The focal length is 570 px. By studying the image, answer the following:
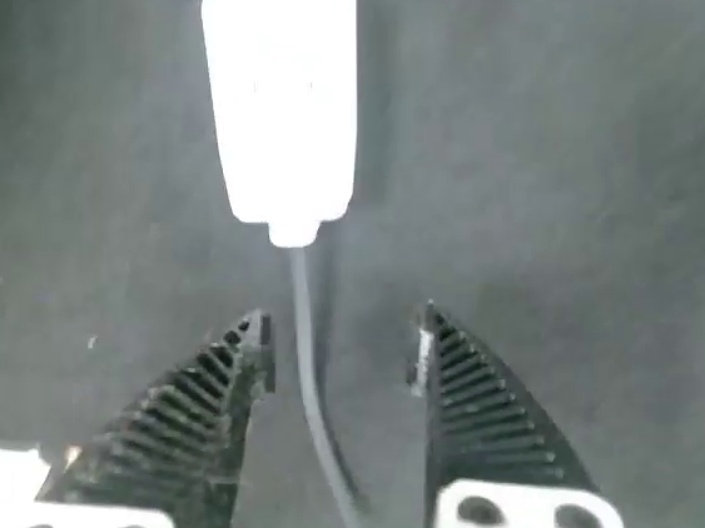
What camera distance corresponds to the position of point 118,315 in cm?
17.2

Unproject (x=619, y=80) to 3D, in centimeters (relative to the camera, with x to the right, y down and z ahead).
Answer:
(6.3, -4.3, 13.7)

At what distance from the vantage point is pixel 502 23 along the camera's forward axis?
0.429ft

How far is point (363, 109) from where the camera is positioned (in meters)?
0.141

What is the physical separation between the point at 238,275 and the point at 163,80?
0.187 ft

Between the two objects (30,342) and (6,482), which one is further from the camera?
(6,482)

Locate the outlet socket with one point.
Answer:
(281, 101)

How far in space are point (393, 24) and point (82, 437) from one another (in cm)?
16.8

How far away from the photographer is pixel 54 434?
0.196 meters

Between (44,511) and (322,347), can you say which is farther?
(322,347)

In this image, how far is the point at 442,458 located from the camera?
0.088 m

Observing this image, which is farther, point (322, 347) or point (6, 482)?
point (6, 482)

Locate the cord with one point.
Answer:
(302, 288)

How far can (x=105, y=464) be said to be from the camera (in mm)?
85

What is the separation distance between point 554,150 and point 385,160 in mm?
42

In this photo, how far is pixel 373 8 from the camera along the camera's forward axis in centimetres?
12.9

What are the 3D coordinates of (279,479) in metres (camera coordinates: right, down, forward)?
(-0.026, 0.078, 0.205)

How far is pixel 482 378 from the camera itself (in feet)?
0.348

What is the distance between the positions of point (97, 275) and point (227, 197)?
48mm
